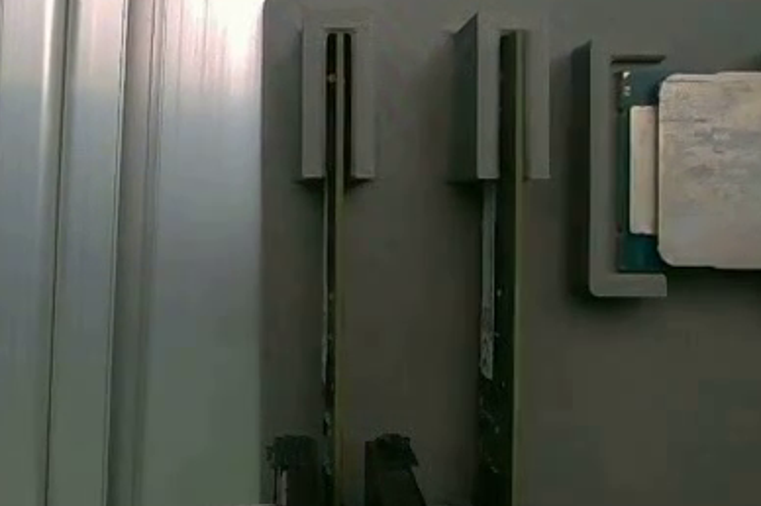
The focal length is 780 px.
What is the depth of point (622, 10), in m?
0.183
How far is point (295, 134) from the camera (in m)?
0.184
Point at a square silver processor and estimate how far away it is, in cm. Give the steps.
Position in the image: (750, 142)
Edge pixels: (751, 73), (751, 267)
Span in pixels = 267 − 73 = 194 px
True span ≈ 4.3 cm
Distance from the camera = focal length × true span ÷ span in pixels = 780 × 4.3 ÷ 194 = 17.3 cm
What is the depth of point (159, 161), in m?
0.188
